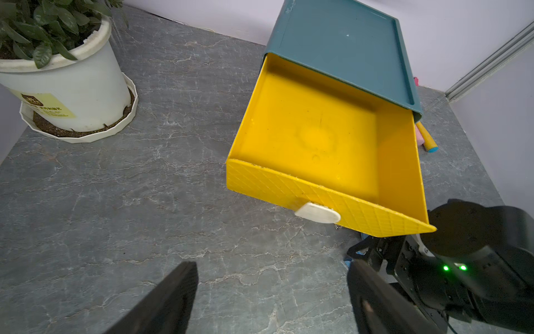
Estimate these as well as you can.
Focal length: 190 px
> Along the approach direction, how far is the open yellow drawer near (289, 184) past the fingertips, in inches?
About 2.6 inches.
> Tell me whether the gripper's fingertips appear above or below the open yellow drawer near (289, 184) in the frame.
Below.
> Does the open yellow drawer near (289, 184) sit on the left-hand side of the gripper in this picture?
No.
